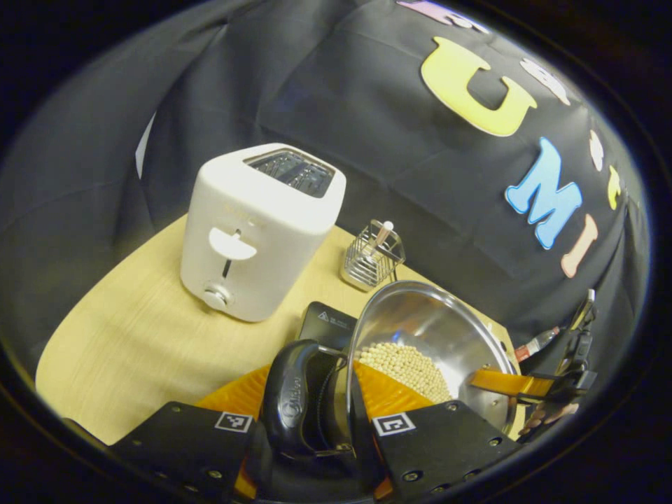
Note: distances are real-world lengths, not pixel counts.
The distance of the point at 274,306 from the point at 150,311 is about 13.6 centimeters.
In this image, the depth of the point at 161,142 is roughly 39.8 centimeters.
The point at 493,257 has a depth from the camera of 57.0 centimeters.
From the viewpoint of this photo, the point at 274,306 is 21.4 centimeters away.
